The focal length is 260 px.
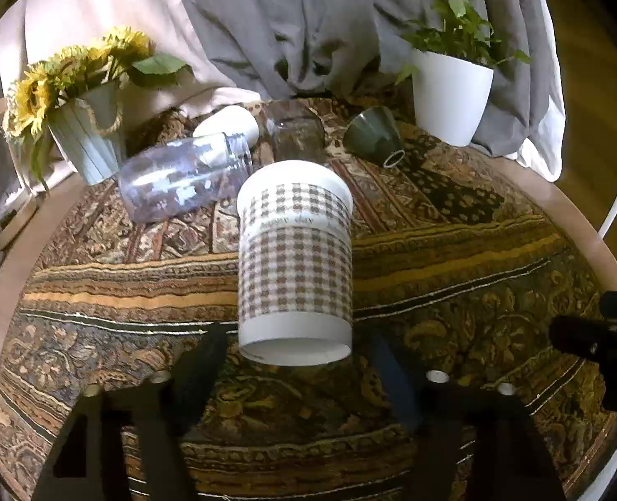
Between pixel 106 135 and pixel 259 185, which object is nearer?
pixel 259 185

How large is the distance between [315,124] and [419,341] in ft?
0.710

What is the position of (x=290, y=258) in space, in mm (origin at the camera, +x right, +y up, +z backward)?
(-8, -3, -106)

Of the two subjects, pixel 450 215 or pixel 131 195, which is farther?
pixel 450 215

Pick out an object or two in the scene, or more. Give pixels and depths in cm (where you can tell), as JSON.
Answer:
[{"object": "white cup", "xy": [230, 124], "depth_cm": 27.2}, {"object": "glass tumbler", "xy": [298, 134]}, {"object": "patterned cloth", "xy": [446, 244], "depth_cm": 19.0}, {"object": "dark green cup", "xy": [374, 136], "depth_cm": 25.6}]

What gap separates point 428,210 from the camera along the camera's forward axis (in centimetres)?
22.2

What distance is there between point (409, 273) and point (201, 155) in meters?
0.193

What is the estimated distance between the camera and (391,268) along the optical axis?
17.3cm

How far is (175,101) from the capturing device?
39.6cm

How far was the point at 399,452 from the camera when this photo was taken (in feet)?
0.294

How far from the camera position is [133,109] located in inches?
14.16

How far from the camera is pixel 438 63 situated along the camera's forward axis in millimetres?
260

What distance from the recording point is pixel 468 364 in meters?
0.119

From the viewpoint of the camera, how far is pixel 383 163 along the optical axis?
0.274 metres

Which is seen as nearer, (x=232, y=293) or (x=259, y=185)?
(x=259, y=185)

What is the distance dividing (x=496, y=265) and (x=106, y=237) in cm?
37.9

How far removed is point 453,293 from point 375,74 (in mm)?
442

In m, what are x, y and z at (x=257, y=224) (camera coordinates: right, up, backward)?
(-0.024, 0.013, -0.121)
